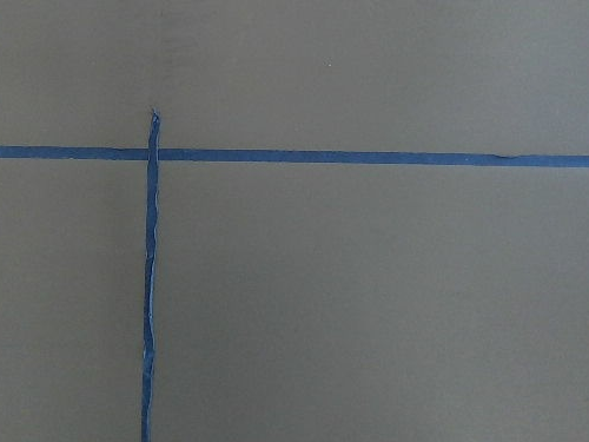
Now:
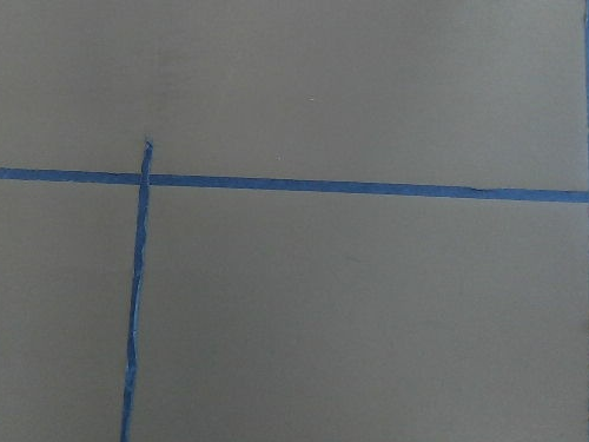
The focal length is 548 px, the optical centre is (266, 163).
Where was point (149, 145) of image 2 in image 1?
[156, 117]
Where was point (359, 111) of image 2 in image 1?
[379, 76]
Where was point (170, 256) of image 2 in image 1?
[184, 235]
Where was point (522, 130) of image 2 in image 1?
[545, 93]
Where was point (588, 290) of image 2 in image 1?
out of view
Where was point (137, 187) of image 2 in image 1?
[145, 163]
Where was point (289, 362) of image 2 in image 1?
[313, 340]
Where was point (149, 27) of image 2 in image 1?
out of view
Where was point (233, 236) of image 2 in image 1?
[251, 212]
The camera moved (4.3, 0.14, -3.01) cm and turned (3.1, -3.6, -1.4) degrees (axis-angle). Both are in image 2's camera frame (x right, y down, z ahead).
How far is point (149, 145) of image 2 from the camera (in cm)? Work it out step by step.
Match in image 1: (156, 117)
Lens distortion: small
With the camera's turn undone = (156, 117) rotated by (-3.1, 3.6, 1.4) degrees = (192, 145)
Shift in x = 192 - 149 = 43 px
Pixels from centre = 192 - 266 = -74 px
Depth = (focal length * move right - pixels from centre * move ahead) / shift = (548 * 4.3 - (-74) * (-3.01)) / 43 = (2356.4 - 222.74) / 43 = 2133.66 / 43 = 49.6 cm
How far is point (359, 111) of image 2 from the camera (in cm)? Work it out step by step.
Match in image 1: (379, 76)
Lens distortion: small
With the camera's turn undone = (379, 76) rotated by (-3.1, 3.6, 1.4) degrees = (416, 108)
Shift in x = 416 - 359 = 57 px
Pixels from centre = 416 - 266 = 150 px
Depth = (focal length * move right - pixels from centre * move ahead) / shift = (548 * 4.3 - 150 * (-3.01)) / 57 = (2356.4 - (-451.5)) / 57 = 2807.9 / 57 = 49.3 cm
